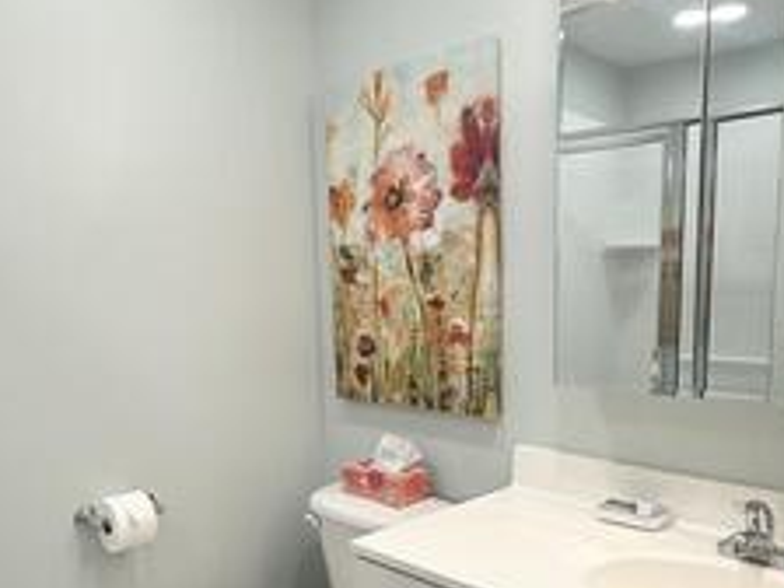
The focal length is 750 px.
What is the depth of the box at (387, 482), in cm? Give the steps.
Edge pixels: (342, 484), (434, 486)
Actual size ≈ 25.3 cm
Size in pixels = √((434 - 342)² + (486 - 484)²) = 92 px
Depth = focal length · actual size / size in pixels = 750 · 25.3 / 92 = 206.2 cm
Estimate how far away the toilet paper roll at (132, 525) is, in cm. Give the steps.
Edge pixels: (128, 491), (128, 552)
Actual size ≈ 15.1 cm
Size in pixels = 552 - 491 = 61 px
Depth = focal length · actual size / size in pixels = 750 · 15.1 / 61 = 185.7 cm
